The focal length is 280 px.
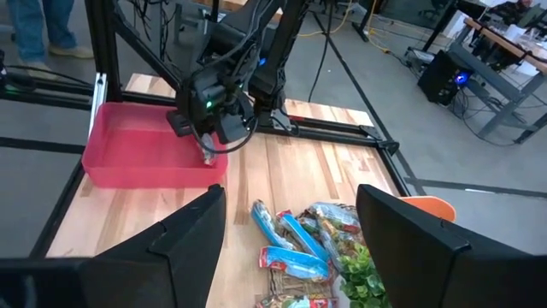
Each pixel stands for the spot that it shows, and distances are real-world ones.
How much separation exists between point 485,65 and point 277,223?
352.4 centimetres

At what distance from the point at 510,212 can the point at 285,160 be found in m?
2.429

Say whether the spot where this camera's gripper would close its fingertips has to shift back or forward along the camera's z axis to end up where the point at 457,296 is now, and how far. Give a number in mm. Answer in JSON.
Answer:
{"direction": "back", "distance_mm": 50}

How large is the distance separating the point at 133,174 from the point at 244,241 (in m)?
0.233

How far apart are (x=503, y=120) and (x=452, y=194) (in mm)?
1408

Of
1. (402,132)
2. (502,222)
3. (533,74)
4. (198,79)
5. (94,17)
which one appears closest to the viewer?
(198,79)

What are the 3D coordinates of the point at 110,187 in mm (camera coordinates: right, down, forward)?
(-301, 66, 518)

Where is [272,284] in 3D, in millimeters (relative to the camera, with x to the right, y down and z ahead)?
(0, 222, 468)

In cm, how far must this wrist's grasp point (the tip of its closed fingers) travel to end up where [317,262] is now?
42.1

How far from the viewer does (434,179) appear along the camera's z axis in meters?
2.228

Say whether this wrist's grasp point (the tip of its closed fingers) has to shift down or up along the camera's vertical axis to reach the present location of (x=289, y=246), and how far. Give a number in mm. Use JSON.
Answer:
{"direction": "down", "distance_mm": 150}

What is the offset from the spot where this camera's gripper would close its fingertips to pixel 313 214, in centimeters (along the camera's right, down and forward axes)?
(7.3, 10.8, 46.0)

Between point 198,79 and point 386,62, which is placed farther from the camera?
point 386,62

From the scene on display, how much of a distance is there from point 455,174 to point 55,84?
2.703 m

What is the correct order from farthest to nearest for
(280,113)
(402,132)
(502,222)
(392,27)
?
(392,27) > (402,132) > (502,222) > (280,113)

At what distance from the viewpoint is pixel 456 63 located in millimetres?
3031

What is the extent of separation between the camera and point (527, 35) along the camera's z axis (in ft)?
9.525

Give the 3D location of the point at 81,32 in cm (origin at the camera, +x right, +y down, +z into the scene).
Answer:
(-163.3, -102.9, 236.9)

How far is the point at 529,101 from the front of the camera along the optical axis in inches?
125.55

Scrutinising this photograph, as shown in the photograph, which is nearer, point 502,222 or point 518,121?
point 502,222

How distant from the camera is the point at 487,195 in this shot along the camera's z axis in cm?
226.7

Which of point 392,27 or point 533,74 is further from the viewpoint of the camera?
point 392,27

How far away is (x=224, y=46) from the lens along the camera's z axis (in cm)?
43.9

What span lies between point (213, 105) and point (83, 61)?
2.222m

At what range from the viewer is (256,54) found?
45.9 centimetres

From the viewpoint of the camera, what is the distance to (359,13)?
15.722ft

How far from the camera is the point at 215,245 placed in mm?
90
